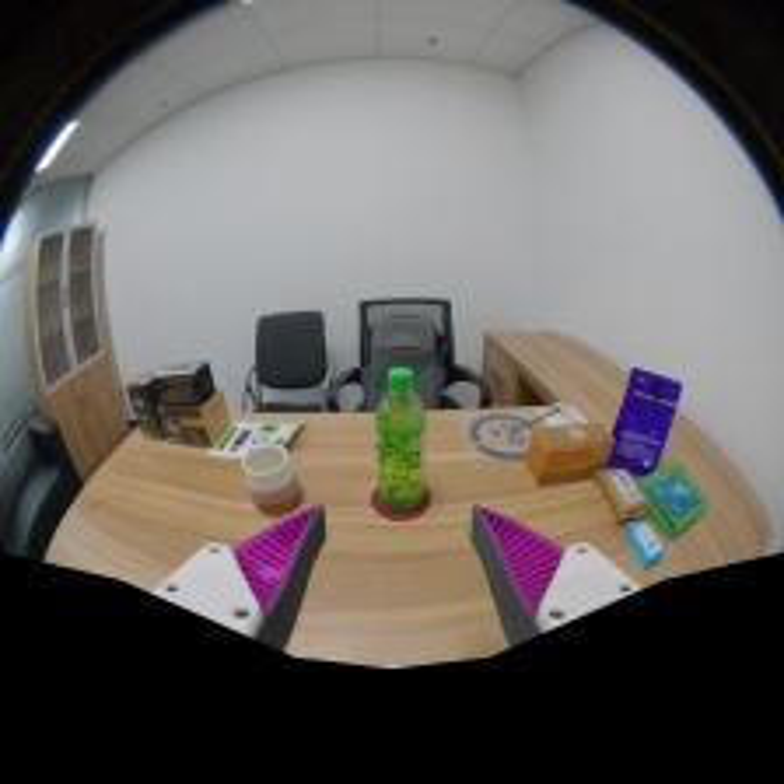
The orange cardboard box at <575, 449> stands 0.079 m high.
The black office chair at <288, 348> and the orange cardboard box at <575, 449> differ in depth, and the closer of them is the orange cardboard box.
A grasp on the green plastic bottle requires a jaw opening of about 0.062 m.
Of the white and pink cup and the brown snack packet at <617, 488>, the brown snack packet is less tall.
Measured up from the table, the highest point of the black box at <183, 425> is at 0.088 m.
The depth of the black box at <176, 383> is 0.501 m.
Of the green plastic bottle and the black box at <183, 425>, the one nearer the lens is the green plastic bottle.
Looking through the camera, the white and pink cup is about 0.380 m away.
